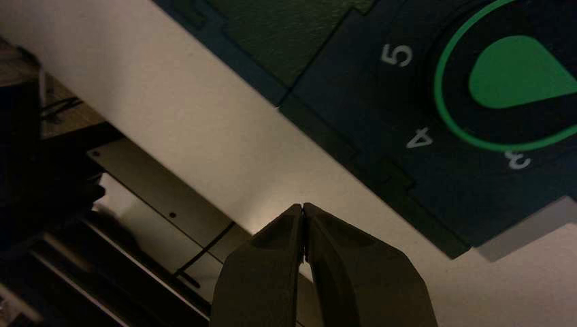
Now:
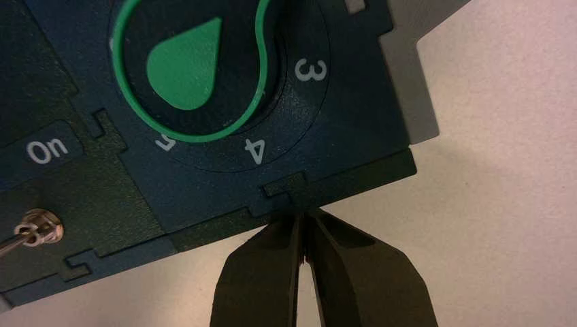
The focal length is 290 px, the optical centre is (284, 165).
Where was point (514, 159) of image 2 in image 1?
out of view
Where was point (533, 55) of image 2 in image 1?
out of view
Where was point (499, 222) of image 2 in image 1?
out of view
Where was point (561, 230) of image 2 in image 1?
out of view
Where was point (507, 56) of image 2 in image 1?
out of view
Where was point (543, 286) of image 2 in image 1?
out of view
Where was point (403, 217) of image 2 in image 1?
out of view
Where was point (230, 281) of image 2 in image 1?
on the gripper
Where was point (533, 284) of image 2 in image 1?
out of view
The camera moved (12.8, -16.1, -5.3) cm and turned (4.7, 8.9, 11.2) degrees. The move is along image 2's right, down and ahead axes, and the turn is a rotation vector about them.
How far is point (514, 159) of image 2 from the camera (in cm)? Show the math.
Same point in image 1: out of view, so can't triangulate
Depth: about 18.0 cm
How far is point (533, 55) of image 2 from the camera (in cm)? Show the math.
Same point in image 1: out of view, so can't triangulate
Depth: about 16.0 cm
